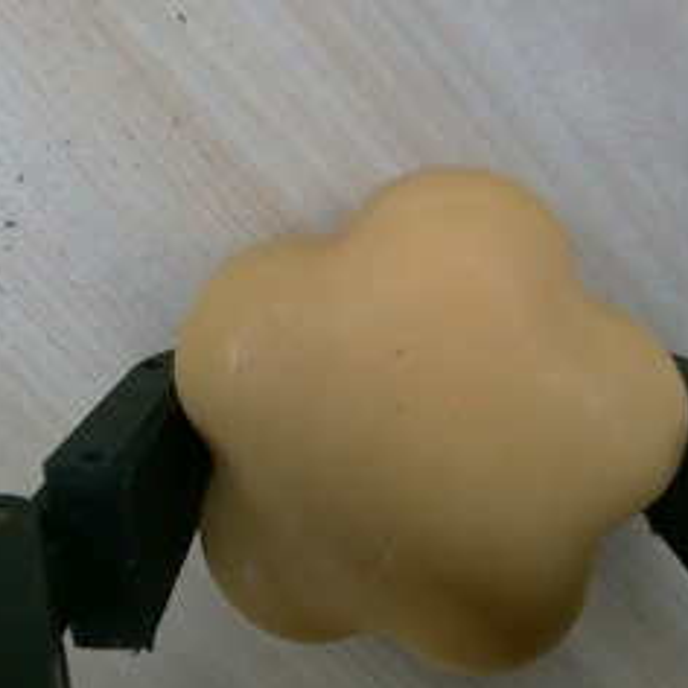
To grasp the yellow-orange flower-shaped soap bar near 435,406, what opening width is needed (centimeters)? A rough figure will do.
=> roughly 6 centimeters
